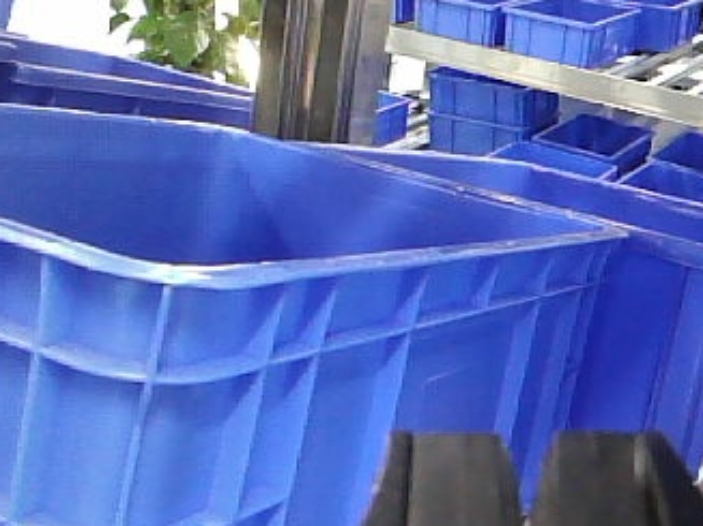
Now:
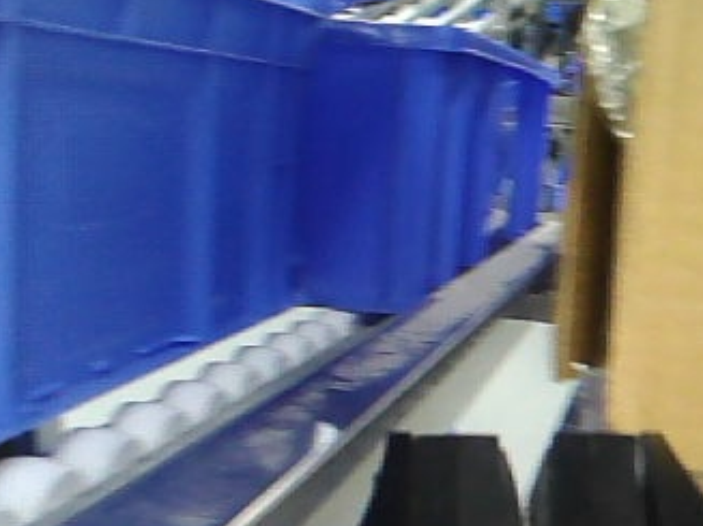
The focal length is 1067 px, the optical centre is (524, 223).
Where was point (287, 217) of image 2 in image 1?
[564, 407]
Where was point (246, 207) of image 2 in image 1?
[535, 408]
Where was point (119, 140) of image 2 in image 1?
[457, 387]
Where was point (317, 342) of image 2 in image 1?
hidden
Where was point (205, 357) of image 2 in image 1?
out of view
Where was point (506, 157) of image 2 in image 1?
out of view
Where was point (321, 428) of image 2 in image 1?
out of view
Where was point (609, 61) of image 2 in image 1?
out of view
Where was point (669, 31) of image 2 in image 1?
out of view
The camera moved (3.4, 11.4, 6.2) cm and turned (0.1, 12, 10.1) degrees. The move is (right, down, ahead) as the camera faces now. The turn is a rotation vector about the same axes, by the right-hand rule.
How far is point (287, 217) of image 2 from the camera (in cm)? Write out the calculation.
In image 1: (564, 407)
Lens distortion: small
Corrected for the turn = (564, 407) rotated by (-0.1, -12, -10.1) degrees = (372, 421)
Shift in y = 421 − 217 = 204 px
Pixels from centre = 421 − 223 = 198 px
Depth = (focal length × move down − pixels from centre × move ahead) ÷ shift = (1067 × 11.4 − 198 × 6.2) ÷ 204 = (12163.8 − 1227.6) ÷ 204 = 10936.2 ÷ 204 = 53.6 cm
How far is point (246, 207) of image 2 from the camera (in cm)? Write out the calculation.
In image 1: (535, 408)
Lens distortion: small
Corrected for the turn = (535, 408) rotated by (-0.1, -12, -10.1) degrees = (343, 428)
Shift in y = 428 − 207 = 221 px
Pixels from centre = 428 − 223 = 205 px
Depth = (focal length × move down − pixels from centre × move ahead) ÷ shift = (1067 × 11.4 − 205 × 6.2) ÷ 221 = (12163.8 − 1271) ÷ 221 = 10892.8 ÷ 221 = 49.3 cm
